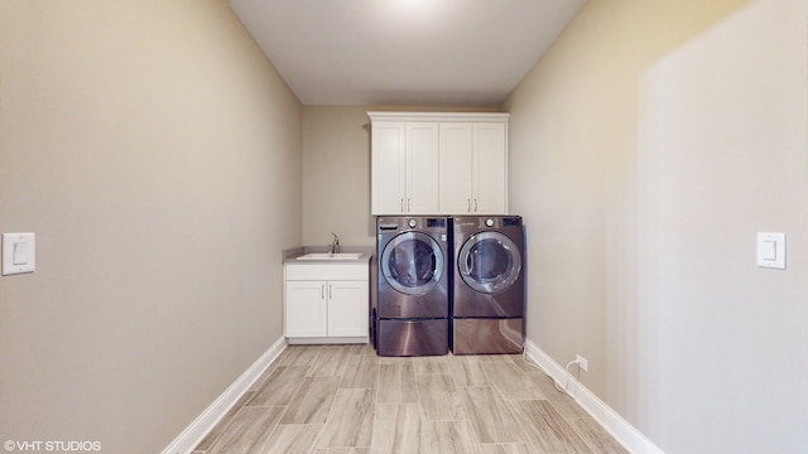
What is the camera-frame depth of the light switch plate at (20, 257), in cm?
89.1
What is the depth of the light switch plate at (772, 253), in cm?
104.6
